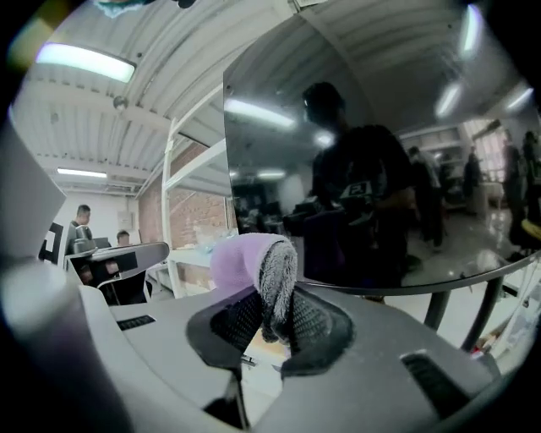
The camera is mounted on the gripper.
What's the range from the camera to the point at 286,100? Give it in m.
0.189 m
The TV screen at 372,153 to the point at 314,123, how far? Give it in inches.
4.0 in
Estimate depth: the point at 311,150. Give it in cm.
18.4 cm
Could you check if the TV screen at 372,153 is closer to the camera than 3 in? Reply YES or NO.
NO
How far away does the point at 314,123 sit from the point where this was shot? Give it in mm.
173 mm
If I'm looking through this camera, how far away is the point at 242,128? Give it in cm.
26.3 cm
